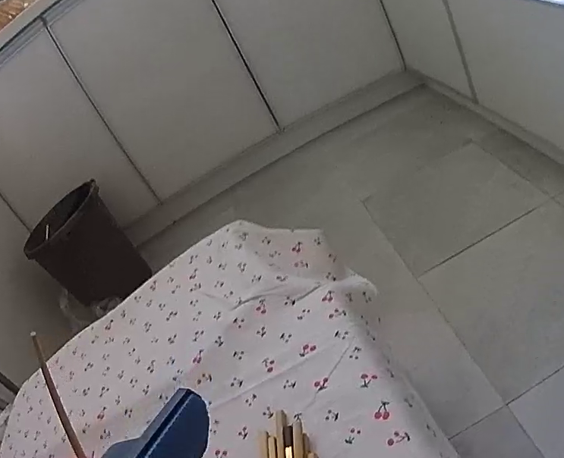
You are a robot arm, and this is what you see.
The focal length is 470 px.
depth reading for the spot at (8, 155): 1.154m
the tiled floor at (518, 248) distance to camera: 0.702m
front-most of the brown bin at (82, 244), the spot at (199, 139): the brown bin at (82, 244)
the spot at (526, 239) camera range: 0.705m
